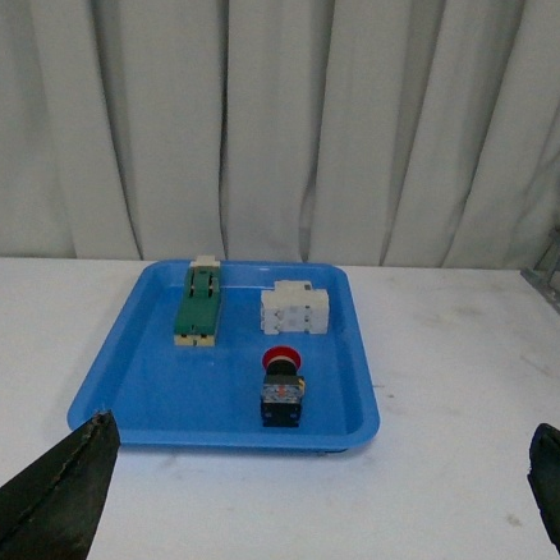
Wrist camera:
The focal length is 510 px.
Compared with the fingertips, the blue tray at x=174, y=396 sits off to the side by 10 centimetres to the left.
Projected onto the approach axis, the distance from the fingertips to the blue tray comes to 30 centimetres.
